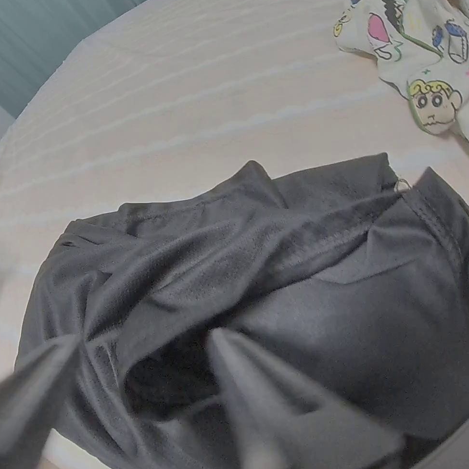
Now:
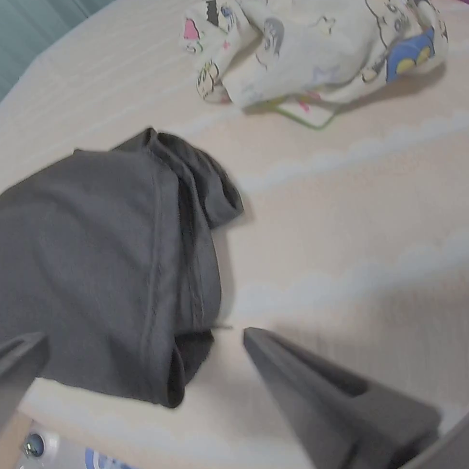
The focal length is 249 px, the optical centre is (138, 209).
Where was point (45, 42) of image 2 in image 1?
[90, 28]
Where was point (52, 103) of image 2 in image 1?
[133, 88]
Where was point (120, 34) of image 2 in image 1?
[213, 18]
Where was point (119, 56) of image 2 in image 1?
[228, 41]
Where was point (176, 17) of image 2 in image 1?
[295, 7]
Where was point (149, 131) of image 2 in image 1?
[381, 158]
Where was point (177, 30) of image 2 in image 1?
[310, 21]
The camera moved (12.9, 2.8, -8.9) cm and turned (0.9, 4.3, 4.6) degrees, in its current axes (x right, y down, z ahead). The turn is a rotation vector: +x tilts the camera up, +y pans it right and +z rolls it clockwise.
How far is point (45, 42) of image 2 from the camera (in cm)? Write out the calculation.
Match in image 1: (90, 28)
Lens distortion: too large to triangulate
Depth ≈ 149.3 cm
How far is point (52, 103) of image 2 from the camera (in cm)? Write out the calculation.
Match in image 1: (133, 88)
Lens distortion: too large to triangulate
Depth ≈ 49.7 cm
